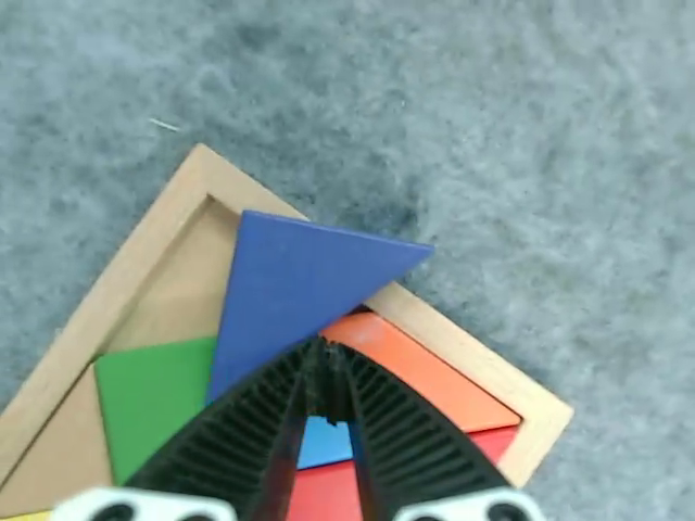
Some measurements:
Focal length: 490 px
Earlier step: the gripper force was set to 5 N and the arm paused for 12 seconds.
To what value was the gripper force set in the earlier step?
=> The gripper force was set to 5 N.
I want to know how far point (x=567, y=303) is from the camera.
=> 13.7cm
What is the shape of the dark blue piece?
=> A triangle
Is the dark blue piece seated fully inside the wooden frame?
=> No, it overlaps the edge of the frame.
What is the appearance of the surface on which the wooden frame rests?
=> The frame rests on a mottled grey surface.
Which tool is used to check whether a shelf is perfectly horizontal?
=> A spirit level
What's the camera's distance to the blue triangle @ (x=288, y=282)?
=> 11.5cm
